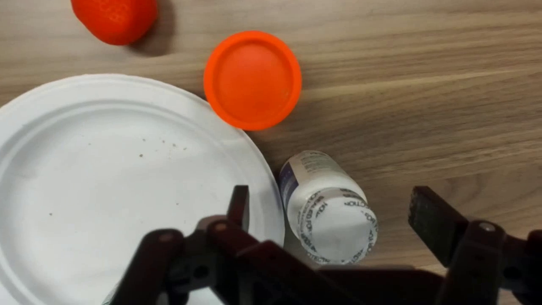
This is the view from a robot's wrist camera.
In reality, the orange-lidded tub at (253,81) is 50 mm wide.
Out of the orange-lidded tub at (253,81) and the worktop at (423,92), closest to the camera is the orange-lidded tub.
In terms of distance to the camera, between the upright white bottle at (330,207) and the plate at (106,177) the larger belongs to the plate.
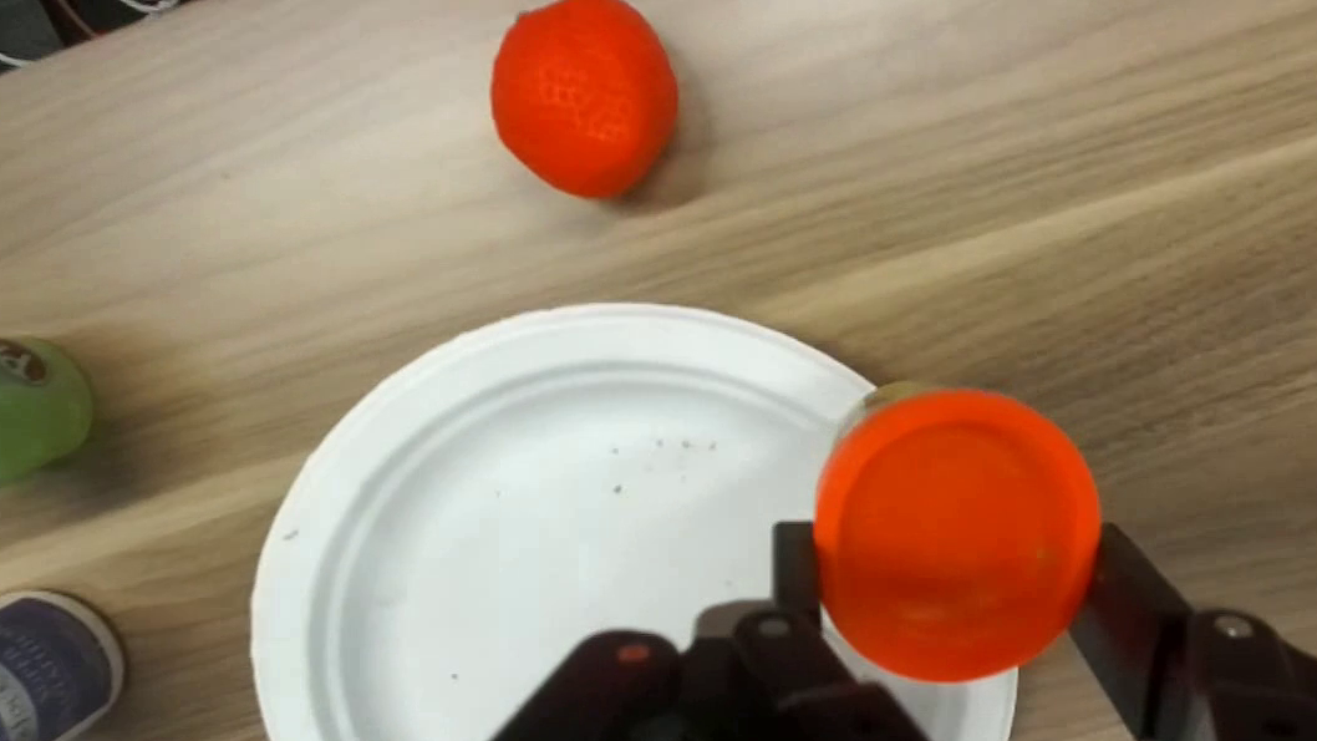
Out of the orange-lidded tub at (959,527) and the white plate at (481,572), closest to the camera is the orange-lidded tub.
